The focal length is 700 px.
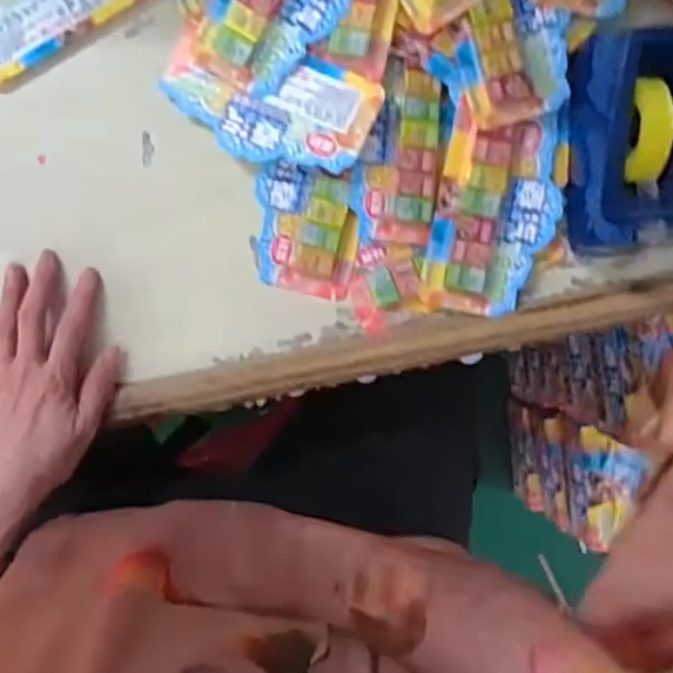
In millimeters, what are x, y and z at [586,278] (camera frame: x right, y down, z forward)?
(172, -41, 497)

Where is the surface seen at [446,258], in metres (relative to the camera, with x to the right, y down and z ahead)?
(0.074, -0.053, 0.480)

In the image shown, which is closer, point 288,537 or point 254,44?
point 288,537

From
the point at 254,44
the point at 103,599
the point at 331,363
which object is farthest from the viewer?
the point at 331,363

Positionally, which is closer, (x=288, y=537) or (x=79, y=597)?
(x=79, y=597)

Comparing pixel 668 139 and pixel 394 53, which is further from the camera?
pixel 394 53

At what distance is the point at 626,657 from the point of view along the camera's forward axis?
262 millimetres

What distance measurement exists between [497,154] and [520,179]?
0.026 meters

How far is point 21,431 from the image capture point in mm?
448

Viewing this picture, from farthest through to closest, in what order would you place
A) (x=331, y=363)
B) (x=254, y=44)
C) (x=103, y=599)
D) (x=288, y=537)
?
(x=331, y=363) → (x=254, y=44) → (x=288, y=537) → (x=103, y=599)

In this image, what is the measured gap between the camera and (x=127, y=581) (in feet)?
1.099

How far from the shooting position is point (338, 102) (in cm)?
45.6

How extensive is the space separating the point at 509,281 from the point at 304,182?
0.155 meters

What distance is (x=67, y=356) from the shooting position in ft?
1.531

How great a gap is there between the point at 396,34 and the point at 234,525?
330 mm

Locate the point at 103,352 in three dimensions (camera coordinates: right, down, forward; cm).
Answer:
(-16.3, 1.1, 48.0)

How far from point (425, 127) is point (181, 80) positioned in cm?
17.2

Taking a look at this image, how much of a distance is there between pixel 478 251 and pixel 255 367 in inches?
6.65

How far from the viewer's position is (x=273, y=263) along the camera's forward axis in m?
0.488

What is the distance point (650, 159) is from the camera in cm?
41.3

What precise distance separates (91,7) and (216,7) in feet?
0.310

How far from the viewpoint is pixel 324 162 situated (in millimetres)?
462

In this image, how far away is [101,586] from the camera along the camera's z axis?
1.085 feet
